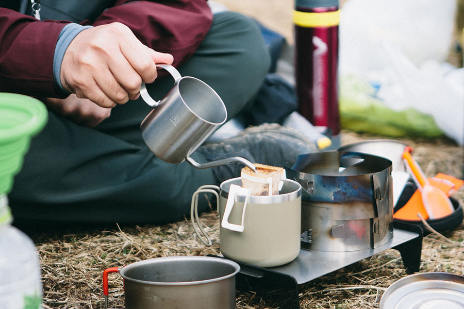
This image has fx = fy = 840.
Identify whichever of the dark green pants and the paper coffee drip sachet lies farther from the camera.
dark green pants

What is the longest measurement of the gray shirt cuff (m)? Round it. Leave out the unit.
0.1

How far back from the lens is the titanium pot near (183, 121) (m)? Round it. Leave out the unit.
1.2

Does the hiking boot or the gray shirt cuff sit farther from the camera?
hiking boot

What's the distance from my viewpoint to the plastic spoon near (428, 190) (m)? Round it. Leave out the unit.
1.5

